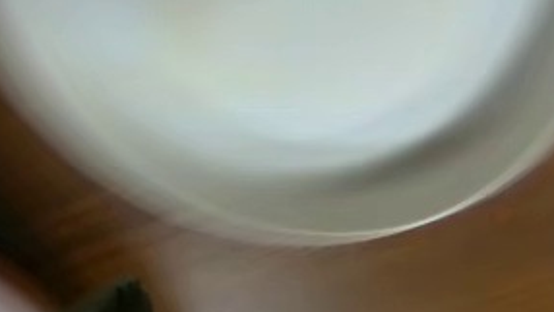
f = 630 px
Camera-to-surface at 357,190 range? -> I'd say 19.1cm.
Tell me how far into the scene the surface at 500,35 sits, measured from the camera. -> I'd estimate 15.7cm.
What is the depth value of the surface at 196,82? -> Roughly 18.0cm from the viewpoint.
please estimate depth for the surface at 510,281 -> I'd say 19.7cm.
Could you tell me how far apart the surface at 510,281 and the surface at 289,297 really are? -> ~7.2cm
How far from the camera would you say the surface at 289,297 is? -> I'd say 21.8cm.
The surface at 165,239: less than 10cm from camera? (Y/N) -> N.
